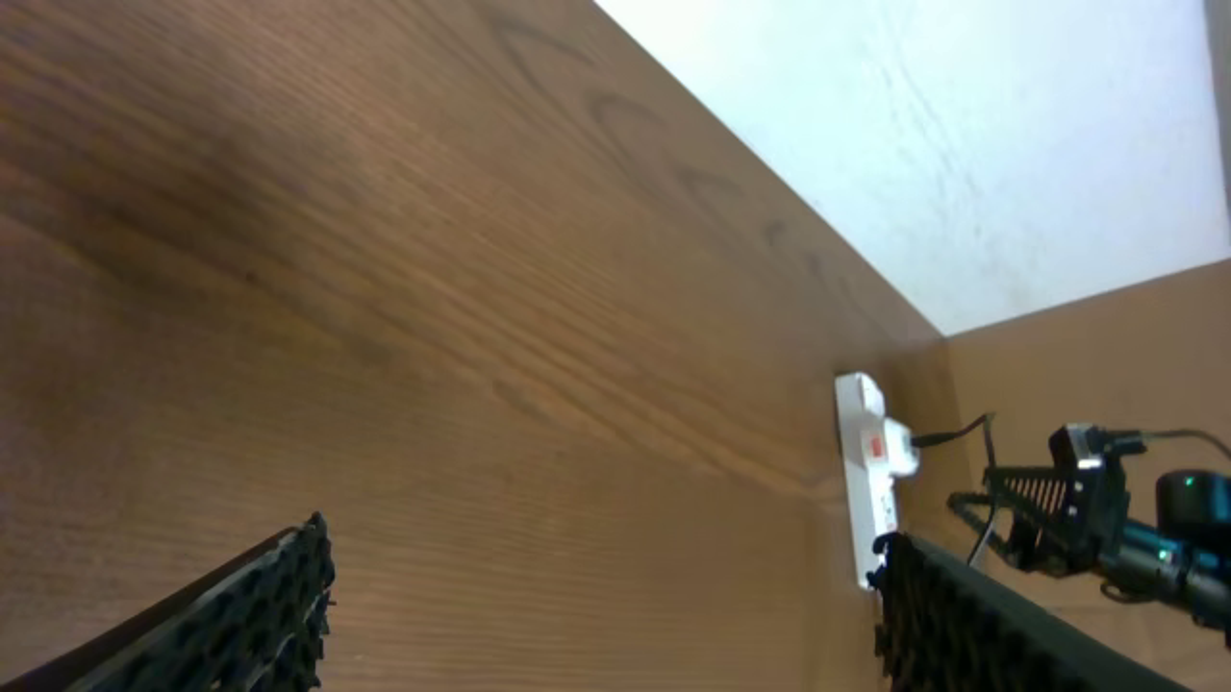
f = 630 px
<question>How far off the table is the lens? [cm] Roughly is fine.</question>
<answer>26cm</answer>
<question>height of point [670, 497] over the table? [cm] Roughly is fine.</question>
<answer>0cm</answer>
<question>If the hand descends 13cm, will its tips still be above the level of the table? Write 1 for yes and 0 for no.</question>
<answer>1</answer>
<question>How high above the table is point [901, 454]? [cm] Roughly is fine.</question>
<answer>6cm</answer>
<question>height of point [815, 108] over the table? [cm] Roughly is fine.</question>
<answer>8cm</answer>
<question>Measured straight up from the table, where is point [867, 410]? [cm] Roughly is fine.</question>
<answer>3cm</answer>
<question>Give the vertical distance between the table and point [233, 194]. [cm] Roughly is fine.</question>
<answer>0cm</answer>
